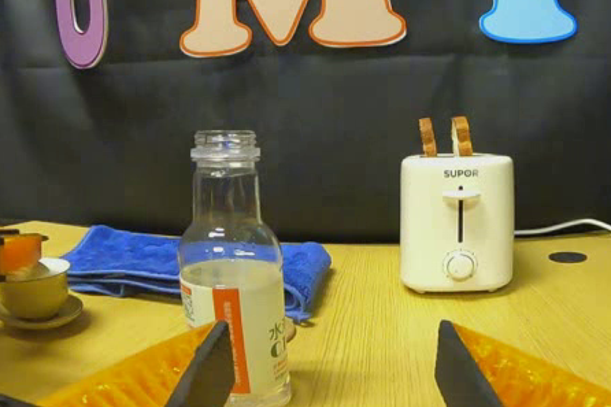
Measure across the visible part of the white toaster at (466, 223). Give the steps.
True size ≈ 12.5 cm
Endpoints: (400, 223), (513, 223)
Size in the image = 513 - 400 = 113 px
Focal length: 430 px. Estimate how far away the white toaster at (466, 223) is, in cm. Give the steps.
Distance = focal length * true size / size in the image = 430 * 12.5 / 113 = 47.6 cm
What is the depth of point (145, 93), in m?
0.71
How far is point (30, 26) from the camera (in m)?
0.74
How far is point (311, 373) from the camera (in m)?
0.29
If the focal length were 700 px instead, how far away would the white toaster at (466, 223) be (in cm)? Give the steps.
Distance = focal length * true size / size in the image = 700 * 12.5 / 113 = 77.4 cm
